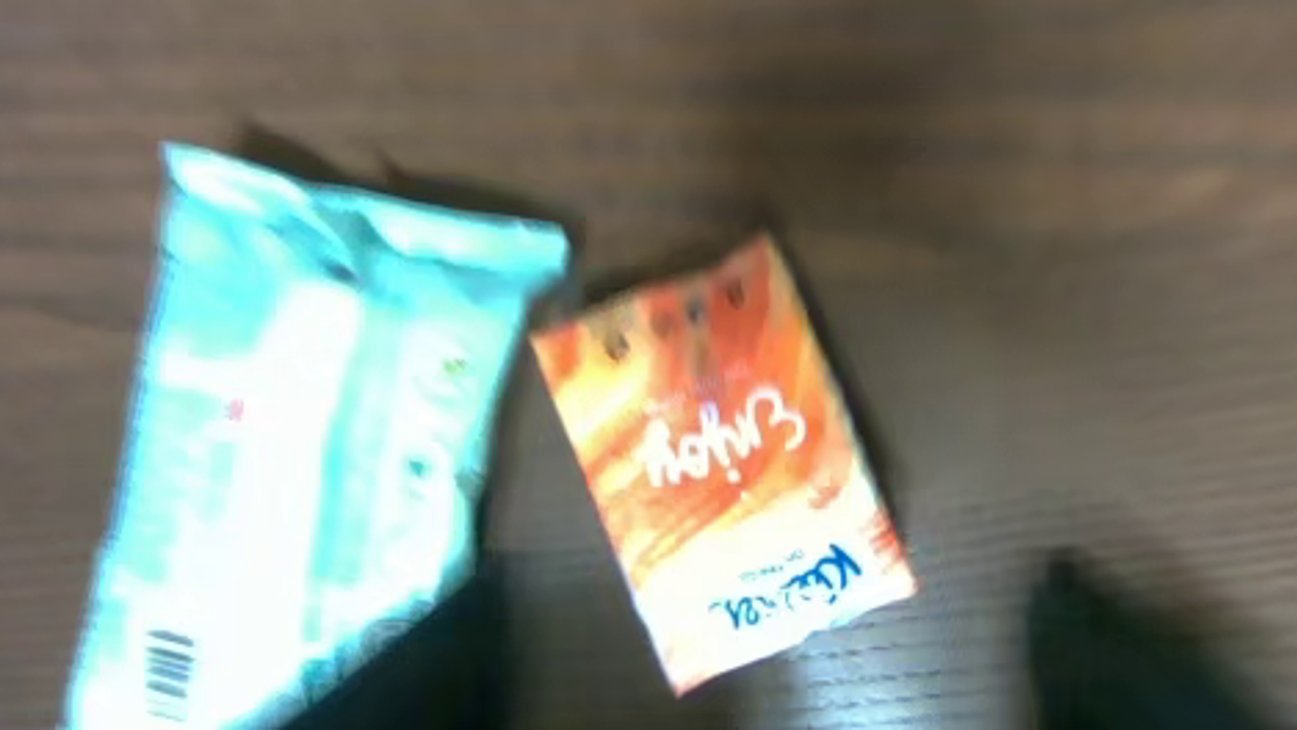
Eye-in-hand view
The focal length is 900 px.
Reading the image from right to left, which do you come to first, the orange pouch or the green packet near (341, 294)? the orange pouch
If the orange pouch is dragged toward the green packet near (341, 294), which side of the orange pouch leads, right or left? left
